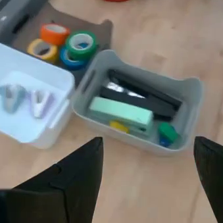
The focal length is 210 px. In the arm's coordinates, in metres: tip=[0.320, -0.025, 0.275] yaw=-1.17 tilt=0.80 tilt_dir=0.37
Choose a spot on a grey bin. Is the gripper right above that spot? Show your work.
Grey bin: at (134, 139)
Going straight down, the gripper lands at: (128, 190)
Gap right in the image: about 0.006 m
Gap up in the image: about 0.069 m
Image right, in the arm's axes = (cos(yaw), sin(yaw)) = (cos(-1.17), sin(-1.17)) = (0.390, -0.921)
Image up, in the arm's axes = (-sin(yaw), cos(yaw)) = (0.921, 0.390)
Move = gap right * image right + gap up * image up = 0.006 * (0.390, -0.921) + 0.069 * (0.921, 0.390) = (0.066, 0.021) m
Goal = tip + move = (0.320, -0.025) + (0.066, 0.021) = (0.386, -0.004) m
Distance to move = sqrt(0.066^2 + 0.021^2) = 0.069 m
Lined up (within 0.02 m)? 0.069 >= 0.02, so no
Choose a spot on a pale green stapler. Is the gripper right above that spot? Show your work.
Pale green stapler: at (121, 111)
Going straight down, the gripper lands at: (128, 190)
Gap right in the image: about -0.014 m
Gap up in the image: about 0.125 m
Image right, in the arm's axes = (cos(yaw), sin(yaw)) = (cos(-1.17), sin(-1.17)) = (0.390, -0.921)
Image up, in the arm's axes = (-sin(yaw), cos(yaw)) = (0.921, 0.390)
Move = gap right * image right + gap up * image up = -0.014 * (0.390, -0.921) + 0.125 * (0.921, 0.390) = (0.110, 0.062) m
Goal = tip + move = (0.320, -0.025) + (0.110, 0.062) = (0.430, 0.037) m
Distance to move = sqrt(0.110^2 + 0.062^2) = 0.126 m
Lined up (within 0.02 m)? 0.126 >= 0.02, so no
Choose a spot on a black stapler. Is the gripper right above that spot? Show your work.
Black stapler: at (142, 96)
Going straight down, the gripper lands at: (128, 190)
Gap right in the image: about 0.025 m
Gap up in the image: about 0.167 m
Image right, in the arm's axes = (cos(yaw), sin(yaw)) = (cos(-1.17), sin(-1.17)) = (0.390, -0.921)
Image up, in the arm's axes = (-sin(yaw), cos(yaw)) = (0.921, 0.390)
Move = gap right * image right + gap up * image up = 0.025 * (0.390, -0.921) + 0.167 * (0.921, 0.390) = (0.164, 0.042) m
Goal = tip + move = (0.320, -0.025) + (0.164, 0.042) = (0.484, 0.017) m
Distance to move = sqrt(0.164^2 + 0.042^2) = 0.169 m
Lined up (within 0.02 m)? 0.169 >= 0.02, so no
